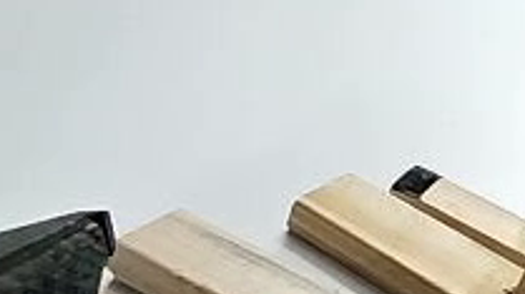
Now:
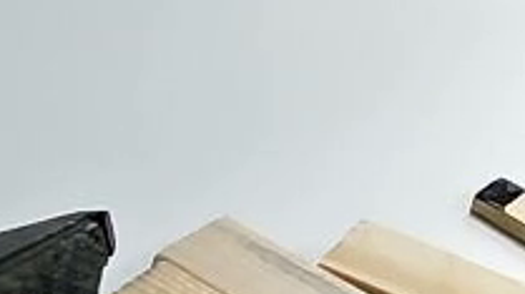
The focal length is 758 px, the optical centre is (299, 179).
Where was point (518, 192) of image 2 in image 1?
[432, 179]
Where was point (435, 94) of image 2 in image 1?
[352, 82]
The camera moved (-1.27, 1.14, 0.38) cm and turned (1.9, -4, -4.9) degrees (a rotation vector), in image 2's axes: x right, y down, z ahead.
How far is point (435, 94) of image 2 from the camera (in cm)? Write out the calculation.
Match in image 1: (352, 82)
Lens distortion: small
Without the rotation = (352, 82) rotated by (-1.9, 4, 4.9) degrees = (412, 114)
Parallax in x = 412 - 435 = -23 px
Pixels from centre = 412 - 299 = 113 px
Depth = (focal length · move right - pixels from centre · move ahead) / parallax = (758 · (-1.27) - 113 · 0.38) / (-23) = (-962.66 - 42.94) / (-23) = -1005.6 / (-23) = 43.7 cm
